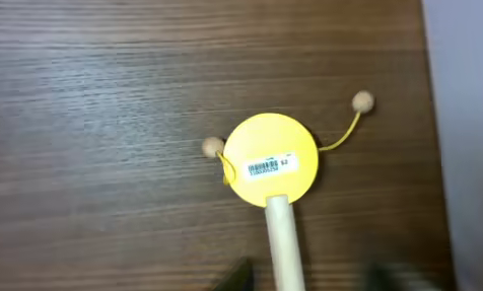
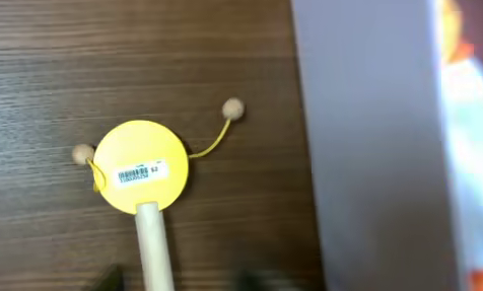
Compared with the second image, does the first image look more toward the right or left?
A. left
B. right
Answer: A
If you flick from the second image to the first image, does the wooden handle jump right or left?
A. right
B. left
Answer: A
